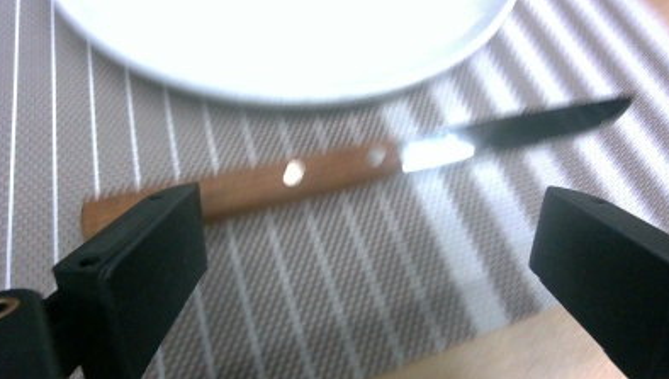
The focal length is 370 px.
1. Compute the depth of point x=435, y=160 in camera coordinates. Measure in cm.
~13.2 cm
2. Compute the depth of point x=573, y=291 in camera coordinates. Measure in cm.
~8.1 cm
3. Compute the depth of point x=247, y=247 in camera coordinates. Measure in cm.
~11.6 cm
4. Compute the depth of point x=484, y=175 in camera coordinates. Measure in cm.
~13.3 cm
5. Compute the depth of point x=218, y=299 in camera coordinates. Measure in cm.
~10.9 cm
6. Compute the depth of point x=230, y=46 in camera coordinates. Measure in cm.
~14.6 cm
